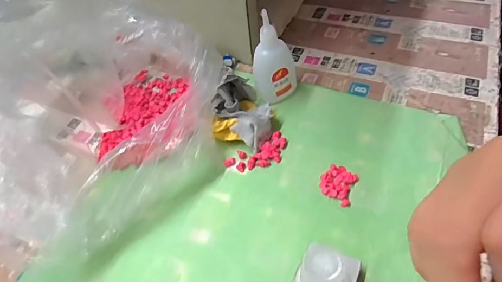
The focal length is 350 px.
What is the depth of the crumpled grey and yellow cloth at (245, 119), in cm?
34.9
